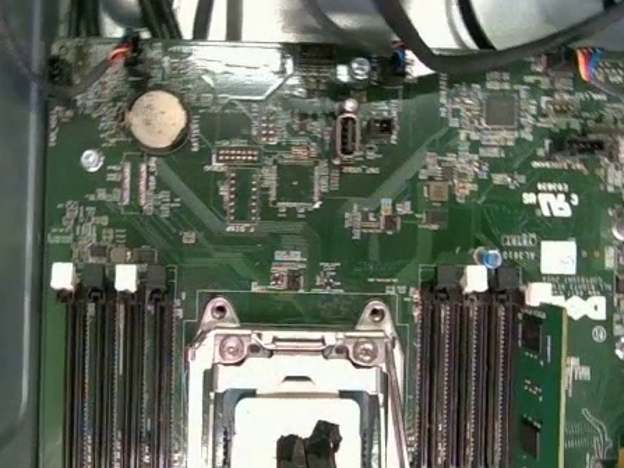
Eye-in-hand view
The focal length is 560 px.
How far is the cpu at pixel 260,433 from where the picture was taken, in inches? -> 7.5 inches
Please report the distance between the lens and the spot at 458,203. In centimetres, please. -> 20.6 centimetres
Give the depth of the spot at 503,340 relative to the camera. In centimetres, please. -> 20.1 centimetres
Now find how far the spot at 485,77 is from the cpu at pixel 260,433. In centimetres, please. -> 15.1 centimetres
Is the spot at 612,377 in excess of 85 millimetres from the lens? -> yes
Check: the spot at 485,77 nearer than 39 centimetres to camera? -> yes
